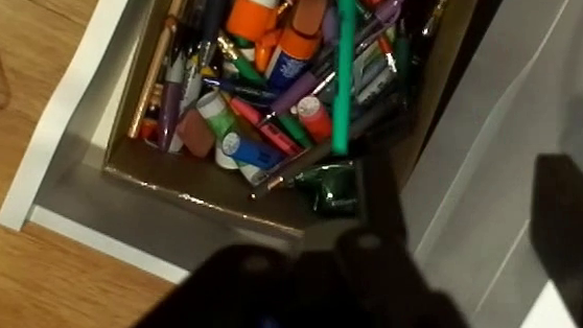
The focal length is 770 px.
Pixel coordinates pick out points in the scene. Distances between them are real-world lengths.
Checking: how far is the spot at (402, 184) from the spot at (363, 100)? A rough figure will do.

~68 mm.

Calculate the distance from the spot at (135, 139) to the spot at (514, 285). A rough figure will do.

~359 mm.

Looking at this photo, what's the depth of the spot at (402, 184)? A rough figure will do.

~536 mm.

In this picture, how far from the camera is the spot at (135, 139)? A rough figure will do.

~555 mm.

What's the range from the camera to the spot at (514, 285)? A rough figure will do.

~253 mm.

